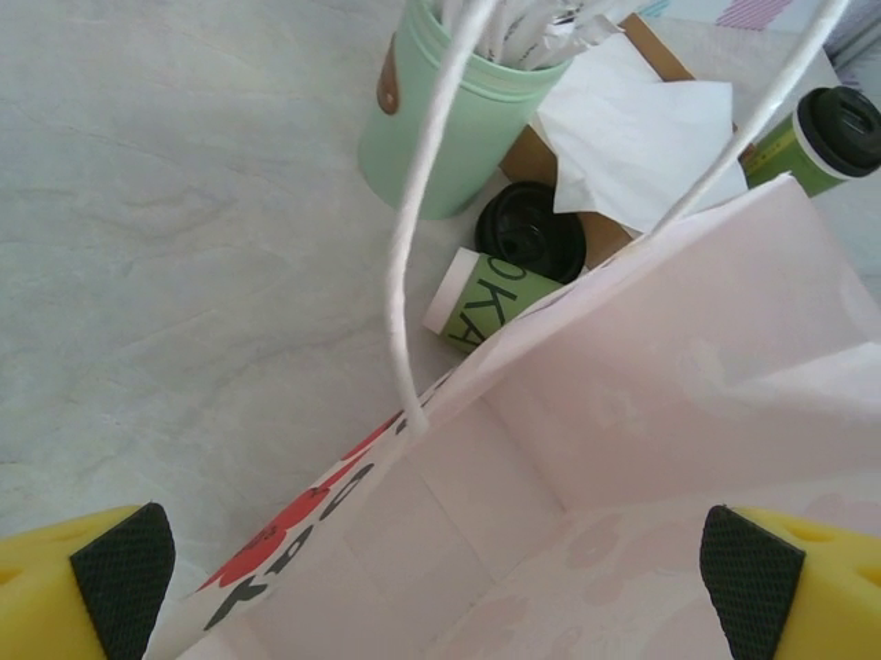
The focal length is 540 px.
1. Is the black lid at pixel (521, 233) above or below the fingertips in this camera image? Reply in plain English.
In the camera image, the black lid at pixel (521, 233) is above the fingertips.
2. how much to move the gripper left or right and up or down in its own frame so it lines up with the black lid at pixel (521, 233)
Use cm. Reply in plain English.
The sideways and vertical offset from the gripper's axis to the black lid at pixel (521, 233) is 7.0 centimeters right and 4.6 centimeters down.
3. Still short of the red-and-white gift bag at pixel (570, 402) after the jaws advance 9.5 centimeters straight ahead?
Yep
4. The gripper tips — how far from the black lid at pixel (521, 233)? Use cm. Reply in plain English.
The gap between the jaw tips and the black lid at pixel (521, 233) is about 36.3 centimeters.
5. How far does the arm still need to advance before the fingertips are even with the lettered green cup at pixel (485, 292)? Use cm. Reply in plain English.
For the fingertips to be even with the lettered green cup at pixel (485, 292), the arm must advance 25.3 centimeters.
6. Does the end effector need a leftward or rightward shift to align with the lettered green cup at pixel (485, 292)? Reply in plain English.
Relative to the gripper, the lettered green cup at pixel (485, 292) is on the right.
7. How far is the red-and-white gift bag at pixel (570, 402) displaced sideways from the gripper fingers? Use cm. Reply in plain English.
Seen from the wrist camera, the red-and-white gift bag at pixel (570, 402) is offset from the fingertips by 8.5 centimeters right.
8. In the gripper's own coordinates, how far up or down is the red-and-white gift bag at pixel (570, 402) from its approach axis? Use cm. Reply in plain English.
In the end effector's frame, the vertical correction needed to align with the red-and-white gift bag at pixel (570, 402) is 11.3 centimeters down.
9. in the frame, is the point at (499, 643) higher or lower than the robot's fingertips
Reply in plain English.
The point at (499, 643) is lower in the frame.
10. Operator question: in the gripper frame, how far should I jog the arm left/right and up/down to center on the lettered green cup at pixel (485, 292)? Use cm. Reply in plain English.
Aligning the claw with the lettered green cup at pixel (485, 292) in the gripper frame takes 3.3 centimeters right and 5.6 centimeters down.
